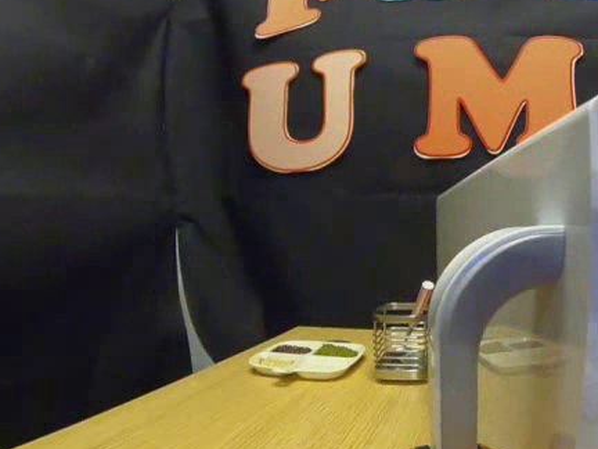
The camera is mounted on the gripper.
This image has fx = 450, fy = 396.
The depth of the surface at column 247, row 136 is 1.066 m.
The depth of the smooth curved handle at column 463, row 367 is 0.095 m.
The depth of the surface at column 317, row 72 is 0.981 m.
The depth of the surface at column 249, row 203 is 1.071 m.
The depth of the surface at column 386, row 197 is 0.920 m.
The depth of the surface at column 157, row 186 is 1.070 m.
